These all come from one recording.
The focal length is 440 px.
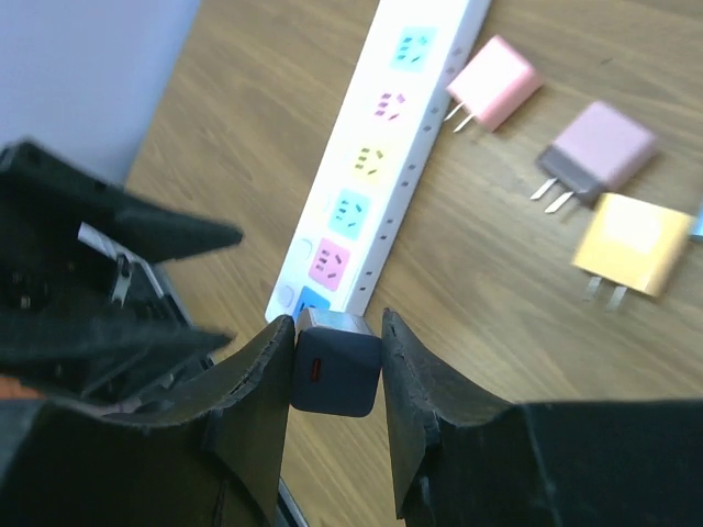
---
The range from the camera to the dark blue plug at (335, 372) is thirteen centimetres.
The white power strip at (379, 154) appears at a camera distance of thirty-two centimetres.
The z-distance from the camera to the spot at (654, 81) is twenty-four centimetres.
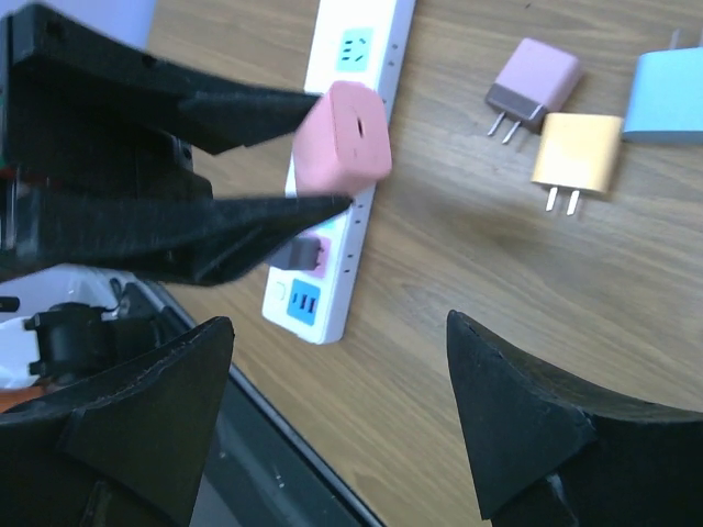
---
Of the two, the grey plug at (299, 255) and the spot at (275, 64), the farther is the spot at (275, 64).
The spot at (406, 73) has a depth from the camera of thirty-five centimetres.
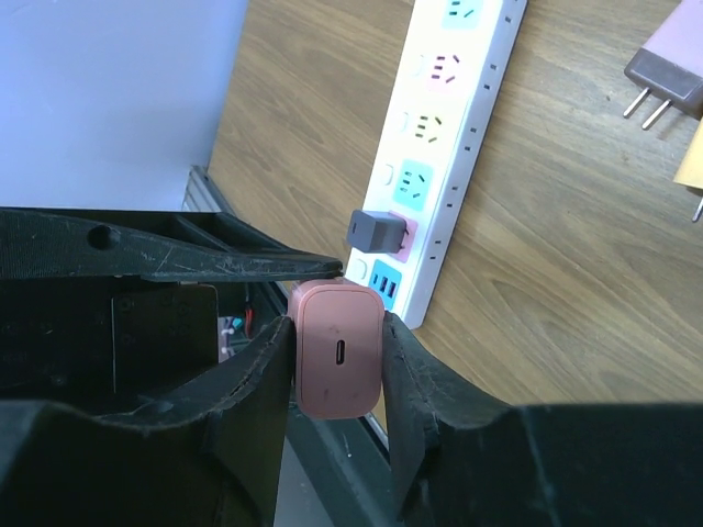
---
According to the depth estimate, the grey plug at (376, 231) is thirty-two centimetres from the camera.
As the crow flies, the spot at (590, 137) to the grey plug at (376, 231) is fifteen centimetres.
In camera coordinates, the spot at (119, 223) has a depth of seventeen centimetres.
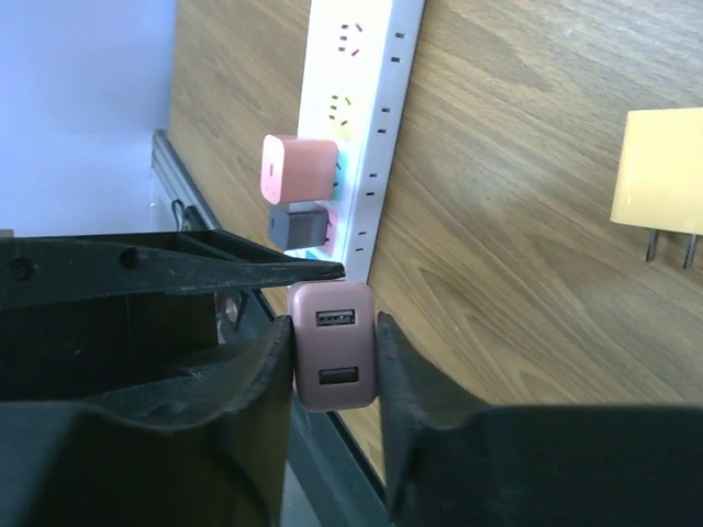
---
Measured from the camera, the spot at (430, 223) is twenty-eight centimetres away.
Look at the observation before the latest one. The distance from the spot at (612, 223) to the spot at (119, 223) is twenty-five centimetres.
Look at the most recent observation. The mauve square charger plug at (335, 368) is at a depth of thirteen centimetres.
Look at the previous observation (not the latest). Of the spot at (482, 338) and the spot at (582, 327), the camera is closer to the spot at (582, 327).
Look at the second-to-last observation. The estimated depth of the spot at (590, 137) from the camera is twenty-six centimetres.
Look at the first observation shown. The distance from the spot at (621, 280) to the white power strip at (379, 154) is eighteen centimetres.
